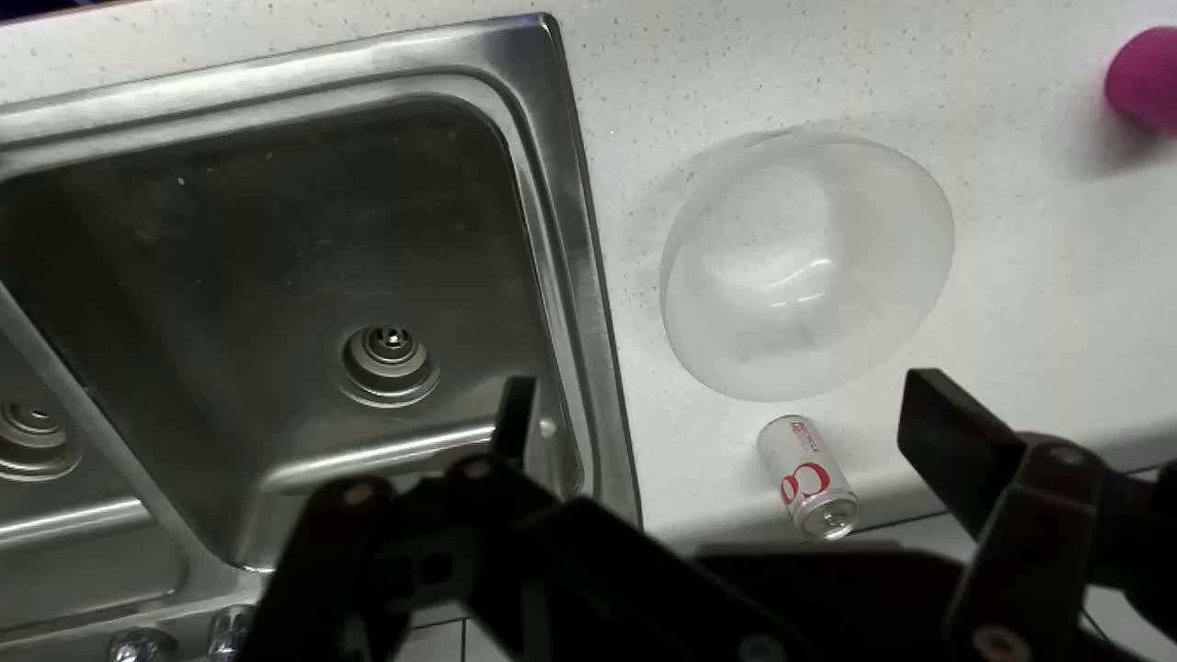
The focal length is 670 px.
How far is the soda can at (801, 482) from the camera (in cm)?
59.6
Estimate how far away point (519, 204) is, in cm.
48.9
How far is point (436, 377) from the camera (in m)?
0.710
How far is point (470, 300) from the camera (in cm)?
64.1
